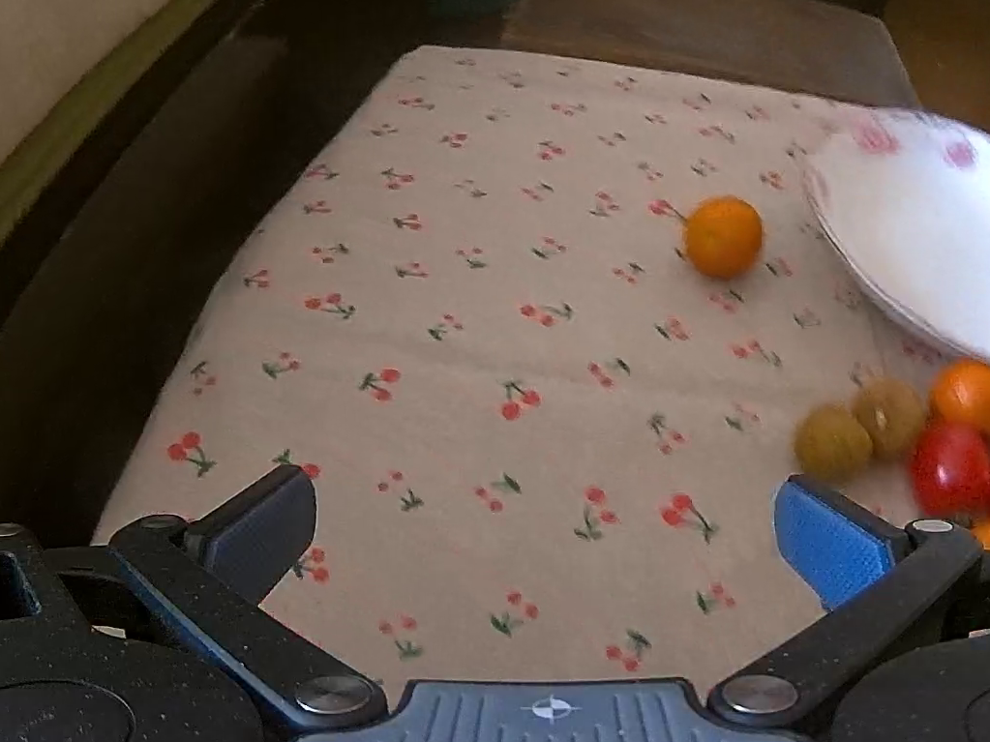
distance camera the white plate at x=958, y=238
[inches] No need to be exact. Reply in plain English.
Answer:
Somewhere near 13 inches.
Please determine how far apart the small orange at x=722, y=242 and the white plate at x=958, y=238 are. [inches] No need to be exact. Reply in plain English.
Answer:
Straight line: 6 inches.
teleop here, will the small orange at x=722, y=242 fit between the pads at 0.8 inches open? Yes or no?
Answer:
No.
